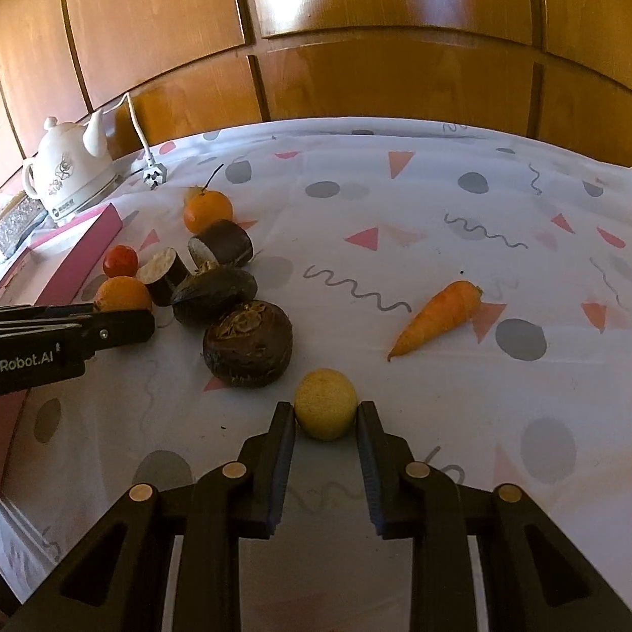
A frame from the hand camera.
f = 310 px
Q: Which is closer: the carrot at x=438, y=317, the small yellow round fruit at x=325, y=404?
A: Looks like the small yellow round fruit.
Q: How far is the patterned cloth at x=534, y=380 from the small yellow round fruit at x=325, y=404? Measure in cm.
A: Just about 10 cm.
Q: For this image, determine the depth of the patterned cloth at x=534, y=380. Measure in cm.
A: Looks like 12 cm.
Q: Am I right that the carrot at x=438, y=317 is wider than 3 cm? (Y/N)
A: N
